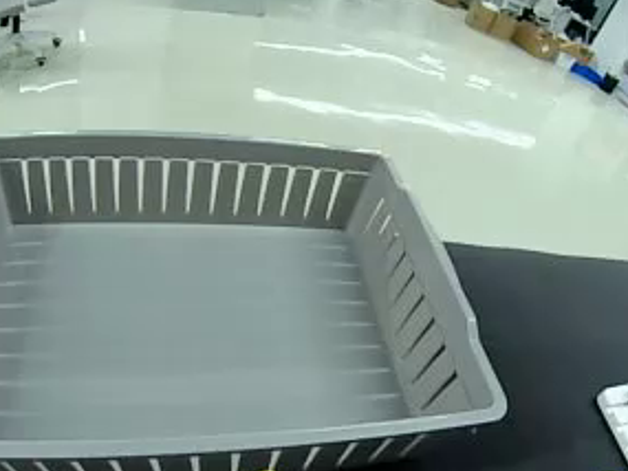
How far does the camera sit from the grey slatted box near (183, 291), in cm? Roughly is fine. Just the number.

33

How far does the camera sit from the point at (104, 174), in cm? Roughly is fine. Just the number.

34

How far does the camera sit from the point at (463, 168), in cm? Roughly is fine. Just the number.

214

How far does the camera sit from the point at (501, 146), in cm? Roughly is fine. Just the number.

248

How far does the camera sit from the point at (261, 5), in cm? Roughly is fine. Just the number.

355

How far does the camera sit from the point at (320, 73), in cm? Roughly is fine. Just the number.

279

